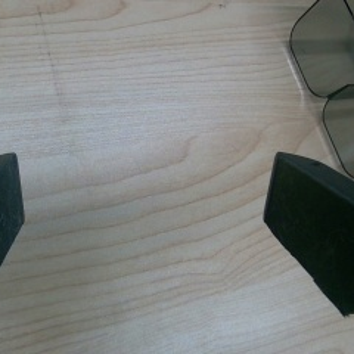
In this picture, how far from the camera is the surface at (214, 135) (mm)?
199 millimeters.

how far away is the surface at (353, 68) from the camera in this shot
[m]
0.212 meters.

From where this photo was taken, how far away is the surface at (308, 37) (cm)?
23.3 centimeters.

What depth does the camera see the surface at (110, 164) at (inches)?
6.4 inches.

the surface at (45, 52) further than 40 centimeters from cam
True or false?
False.

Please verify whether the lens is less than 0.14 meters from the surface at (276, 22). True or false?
False.

